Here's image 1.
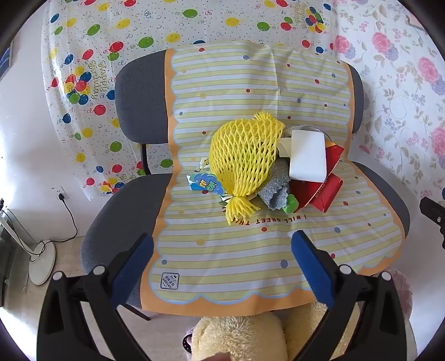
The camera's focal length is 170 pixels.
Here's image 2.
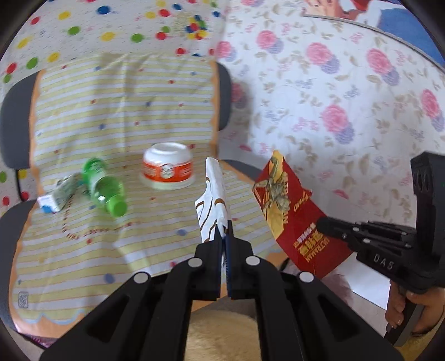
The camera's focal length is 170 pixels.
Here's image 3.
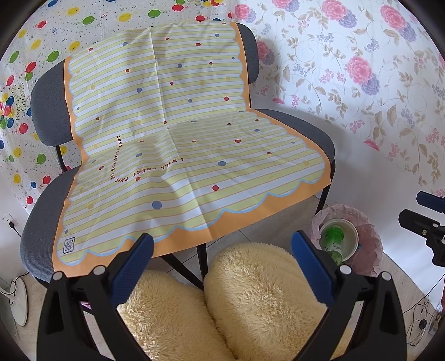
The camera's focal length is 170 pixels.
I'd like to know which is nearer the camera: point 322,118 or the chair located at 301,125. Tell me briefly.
It looks like the chair located at 301,125 is nearer.
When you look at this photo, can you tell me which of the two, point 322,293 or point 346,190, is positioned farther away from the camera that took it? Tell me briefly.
My answer is point 346,190.
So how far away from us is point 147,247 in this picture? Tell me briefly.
10.0 centimeters from the camera.
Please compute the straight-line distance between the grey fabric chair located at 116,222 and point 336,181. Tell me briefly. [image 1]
Approximately 47.0 centimeters.
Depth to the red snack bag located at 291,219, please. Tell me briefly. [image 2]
Depth: 20.6 centimeters.
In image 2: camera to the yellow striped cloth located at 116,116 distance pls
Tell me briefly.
The depth is 34.7 centimeters.
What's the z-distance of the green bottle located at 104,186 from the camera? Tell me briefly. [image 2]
Depth: 25.1 centimeters.
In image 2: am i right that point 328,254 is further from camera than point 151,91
Nope
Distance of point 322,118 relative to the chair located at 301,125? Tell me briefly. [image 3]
approx 31.6 centimeters
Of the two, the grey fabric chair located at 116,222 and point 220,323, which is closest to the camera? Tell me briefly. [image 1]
Point 220,323 is closer to the camera.
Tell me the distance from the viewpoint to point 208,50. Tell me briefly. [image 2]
65.5 centimeters from the camera.
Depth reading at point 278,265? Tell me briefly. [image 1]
About 23.7 centimeters from the camera.
